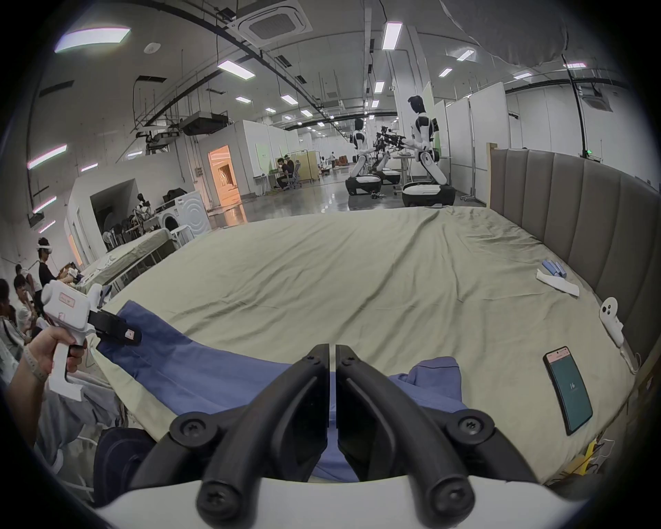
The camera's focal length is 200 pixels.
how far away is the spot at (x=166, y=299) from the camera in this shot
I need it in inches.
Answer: Its depth is about 20.1 inches.
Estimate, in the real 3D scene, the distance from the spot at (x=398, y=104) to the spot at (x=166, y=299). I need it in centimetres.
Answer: Straight line: 649.8 centimetres.
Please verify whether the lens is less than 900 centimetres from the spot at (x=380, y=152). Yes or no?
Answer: Yes.
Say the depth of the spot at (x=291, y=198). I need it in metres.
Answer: I'd estimate 4.898 metres.
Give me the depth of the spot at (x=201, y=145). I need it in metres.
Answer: The spot at (x=201, y=145) sits about 5.728 metres away.
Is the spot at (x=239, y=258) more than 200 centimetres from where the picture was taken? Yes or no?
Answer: No.
